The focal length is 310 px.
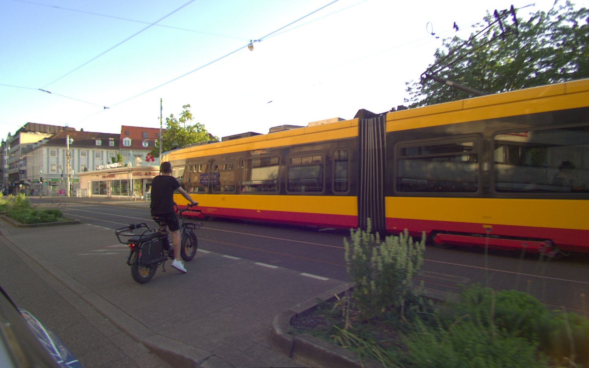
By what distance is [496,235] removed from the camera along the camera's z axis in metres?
6.12

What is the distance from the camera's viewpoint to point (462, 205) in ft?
21.4

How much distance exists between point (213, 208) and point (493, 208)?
31.6ft

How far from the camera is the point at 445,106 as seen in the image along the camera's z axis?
681 centimetres

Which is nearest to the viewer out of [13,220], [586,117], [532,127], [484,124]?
[586,117]

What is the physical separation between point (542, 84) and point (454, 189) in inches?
95.3

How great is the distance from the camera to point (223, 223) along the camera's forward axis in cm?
1221

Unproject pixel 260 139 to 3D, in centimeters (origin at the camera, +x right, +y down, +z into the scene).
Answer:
(-101, -146, 1071)

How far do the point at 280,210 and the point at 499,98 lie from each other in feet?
21.3

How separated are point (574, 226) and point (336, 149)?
17.2 ft

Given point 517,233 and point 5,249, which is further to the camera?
point 5,249

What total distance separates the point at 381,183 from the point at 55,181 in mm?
83852

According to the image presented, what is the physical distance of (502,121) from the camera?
6.11 meters

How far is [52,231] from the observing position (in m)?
10.2

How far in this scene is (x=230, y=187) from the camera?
11.7 meters

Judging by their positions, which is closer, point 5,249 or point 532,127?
point 532,127

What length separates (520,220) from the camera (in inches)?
231

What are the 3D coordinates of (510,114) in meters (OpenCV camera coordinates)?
(4.34, -1.31, 6.01)

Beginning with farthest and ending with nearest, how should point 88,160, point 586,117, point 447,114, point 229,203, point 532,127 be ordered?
1. point 88,160
2. point 229,203
3. point 447,114
4. point 532,127
5. point 586,117

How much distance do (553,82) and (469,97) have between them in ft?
4.43

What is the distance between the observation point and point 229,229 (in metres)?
10.4

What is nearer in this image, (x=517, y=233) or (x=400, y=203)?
(x=517, y=233)

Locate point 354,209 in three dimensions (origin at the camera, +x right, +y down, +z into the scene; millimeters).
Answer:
(1735, 700, 8195)
